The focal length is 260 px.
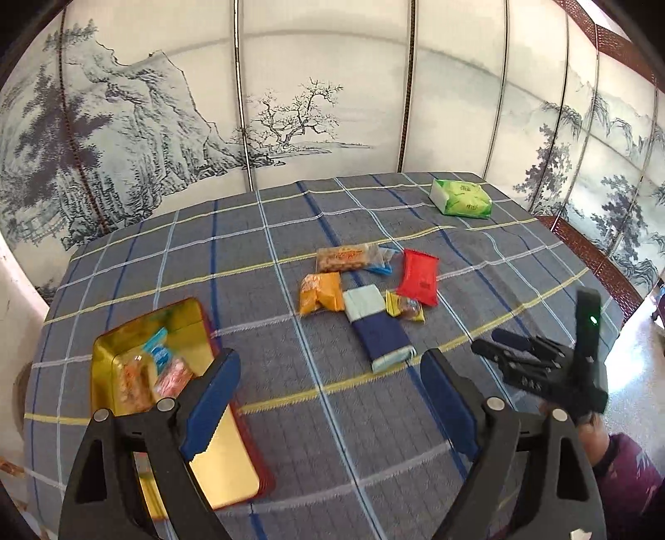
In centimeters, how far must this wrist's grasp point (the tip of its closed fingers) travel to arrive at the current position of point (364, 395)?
15.4

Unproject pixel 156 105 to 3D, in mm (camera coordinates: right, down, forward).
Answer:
(-438, -447, 413)

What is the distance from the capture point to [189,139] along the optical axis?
52.4 centimetres

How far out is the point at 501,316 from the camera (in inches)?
12.73

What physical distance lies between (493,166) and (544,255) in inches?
28.02

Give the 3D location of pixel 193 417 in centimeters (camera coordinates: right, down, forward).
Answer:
(-4.3, 4.2, 6.4)

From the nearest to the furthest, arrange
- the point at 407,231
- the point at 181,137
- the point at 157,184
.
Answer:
the point at 407,231 < the point at 181,137 < the point at 157,184

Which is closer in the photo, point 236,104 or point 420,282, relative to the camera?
point 420,282

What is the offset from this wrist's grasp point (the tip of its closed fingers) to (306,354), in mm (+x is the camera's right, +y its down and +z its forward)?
(-27, 49, 157)

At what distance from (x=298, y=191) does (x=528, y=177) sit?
4.134ft

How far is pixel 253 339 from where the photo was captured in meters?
0.30

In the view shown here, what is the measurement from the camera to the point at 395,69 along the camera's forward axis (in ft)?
1.78

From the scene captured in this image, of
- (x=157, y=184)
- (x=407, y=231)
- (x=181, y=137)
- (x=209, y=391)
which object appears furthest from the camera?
(x=157, y=184)

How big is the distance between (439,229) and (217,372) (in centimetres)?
46.7

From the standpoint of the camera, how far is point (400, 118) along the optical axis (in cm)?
66.9

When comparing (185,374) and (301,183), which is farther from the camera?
(301,183)

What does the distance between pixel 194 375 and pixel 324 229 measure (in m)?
0.33

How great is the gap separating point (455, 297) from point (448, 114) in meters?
0.74

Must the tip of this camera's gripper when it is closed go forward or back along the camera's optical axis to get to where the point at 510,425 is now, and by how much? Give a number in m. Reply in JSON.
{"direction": "back", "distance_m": 0.076}

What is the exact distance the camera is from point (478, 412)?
0.06 metres

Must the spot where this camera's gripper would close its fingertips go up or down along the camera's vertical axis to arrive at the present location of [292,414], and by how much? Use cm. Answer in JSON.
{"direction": "down", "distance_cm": 10.1}

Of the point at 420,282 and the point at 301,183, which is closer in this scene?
the point at 420,282

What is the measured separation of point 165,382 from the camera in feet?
0.71

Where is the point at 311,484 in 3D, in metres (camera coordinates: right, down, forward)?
(-0.018, 0.190, 0.185)

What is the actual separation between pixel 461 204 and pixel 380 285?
0.31 m

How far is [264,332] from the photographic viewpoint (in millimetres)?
308

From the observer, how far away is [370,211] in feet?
1.66
